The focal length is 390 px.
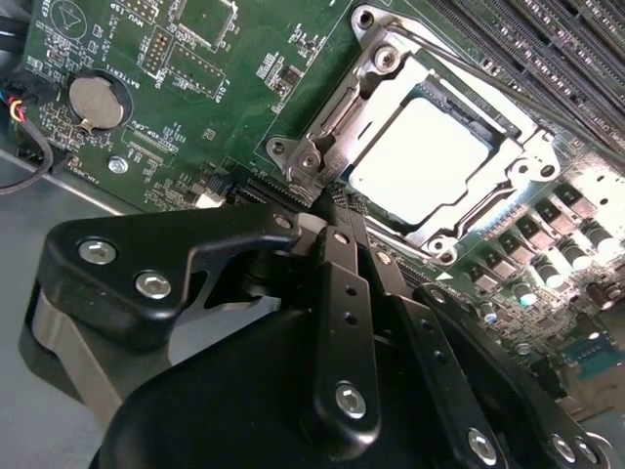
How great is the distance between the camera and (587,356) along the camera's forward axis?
21.0cm

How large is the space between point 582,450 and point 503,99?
113 millimetres

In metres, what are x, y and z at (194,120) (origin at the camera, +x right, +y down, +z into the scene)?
(-0.046, -0.044, 0.152)

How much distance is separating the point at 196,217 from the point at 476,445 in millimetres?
74

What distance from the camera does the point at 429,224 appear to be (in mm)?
166

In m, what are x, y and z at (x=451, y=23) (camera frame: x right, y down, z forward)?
(0.047, -0.069, 0.127)

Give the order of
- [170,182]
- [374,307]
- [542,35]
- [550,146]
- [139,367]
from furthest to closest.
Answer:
1. [170,182]
2. [550,146]
3. [542,35]
4. [374,307]
5. [139,367]

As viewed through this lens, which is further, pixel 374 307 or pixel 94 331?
pixel 374 307

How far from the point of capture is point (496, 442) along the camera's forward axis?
0.07m

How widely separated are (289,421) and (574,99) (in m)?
0.15

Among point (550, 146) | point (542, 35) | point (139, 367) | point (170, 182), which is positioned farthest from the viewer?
point (170, 182)

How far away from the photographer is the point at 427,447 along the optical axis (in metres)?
0.07

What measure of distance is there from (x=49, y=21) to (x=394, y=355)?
15.8 centimetres

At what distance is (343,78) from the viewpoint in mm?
140

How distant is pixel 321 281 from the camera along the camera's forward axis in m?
0.09

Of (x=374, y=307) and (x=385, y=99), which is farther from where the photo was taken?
(x=385, y=99)

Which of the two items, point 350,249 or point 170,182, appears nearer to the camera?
point 350,249

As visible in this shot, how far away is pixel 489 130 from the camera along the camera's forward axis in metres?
0.14

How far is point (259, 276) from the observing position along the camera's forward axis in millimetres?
108

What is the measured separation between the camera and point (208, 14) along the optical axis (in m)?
0.13

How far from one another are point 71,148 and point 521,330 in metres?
0.24

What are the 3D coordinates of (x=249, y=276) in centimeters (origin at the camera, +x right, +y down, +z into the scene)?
(-1.7, 1.2, 10.7)

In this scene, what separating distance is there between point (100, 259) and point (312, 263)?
0.185 ft
